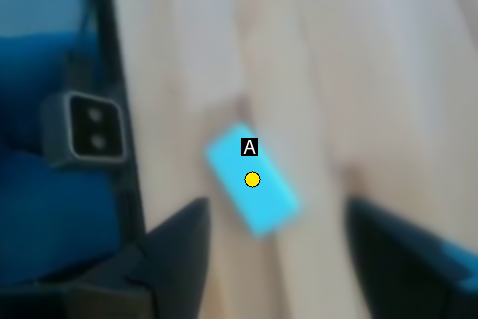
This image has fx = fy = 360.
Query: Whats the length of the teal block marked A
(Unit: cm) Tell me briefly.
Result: Around 6.3 centimeters, longest side.
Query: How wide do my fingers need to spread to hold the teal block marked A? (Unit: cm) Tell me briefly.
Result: 3.2 centimeters
